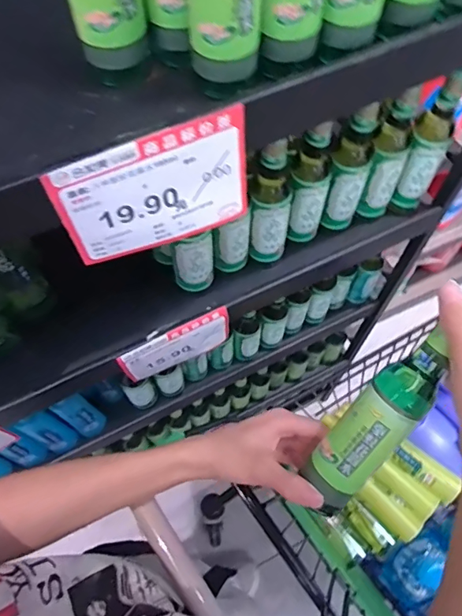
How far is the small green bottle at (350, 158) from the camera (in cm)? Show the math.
Opposite edges: (361, 108), (342, 230)
Physical span ~ 14.7 cm
Span in the image = sqrt((361 - 342)**2 + (230 - 108)**2) = 123 px
Focal length ~ 480 px
Distance from the camera = focal length * physical span / span in the image = 480 * 14.7 / 123 = 57.4 cm
